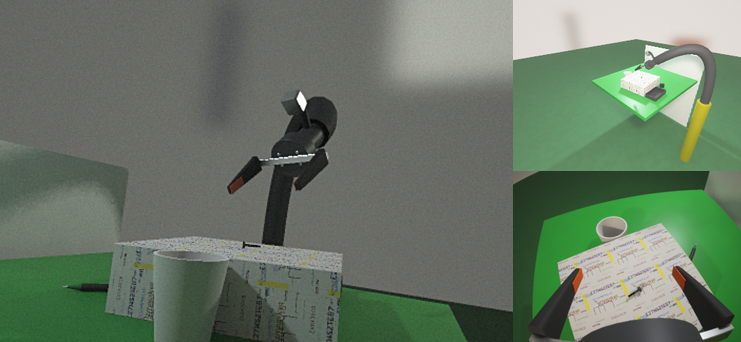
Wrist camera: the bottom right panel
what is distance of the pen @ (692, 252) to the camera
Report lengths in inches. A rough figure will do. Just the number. 13
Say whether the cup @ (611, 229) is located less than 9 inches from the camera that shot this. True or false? False
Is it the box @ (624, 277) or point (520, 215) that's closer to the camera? box @ (624, 277)
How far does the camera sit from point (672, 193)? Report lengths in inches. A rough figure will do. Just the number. 20
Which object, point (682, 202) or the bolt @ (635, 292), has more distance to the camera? point (682, 202)
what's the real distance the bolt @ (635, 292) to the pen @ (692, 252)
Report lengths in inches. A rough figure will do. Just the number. 9
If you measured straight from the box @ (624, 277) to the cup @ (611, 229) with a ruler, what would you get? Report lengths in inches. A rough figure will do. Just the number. 6
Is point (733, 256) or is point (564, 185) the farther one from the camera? point (564, 185)
